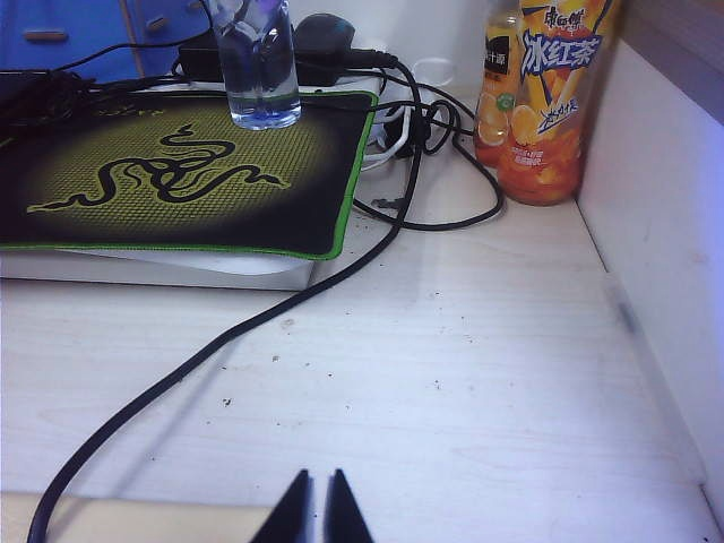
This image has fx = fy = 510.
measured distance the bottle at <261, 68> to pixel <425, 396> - 0.264 m.
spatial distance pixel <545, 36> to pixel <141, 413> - 0.350 m.
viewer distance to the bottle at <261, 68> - 0.381 m.
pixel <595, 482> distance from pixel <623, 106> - 0.243 m.
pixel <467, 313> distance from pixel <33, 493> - 0.249 m.
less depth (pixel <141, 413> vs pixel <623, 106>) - Pixel <141, 413>.
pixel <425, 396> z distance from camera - 0.279 m.
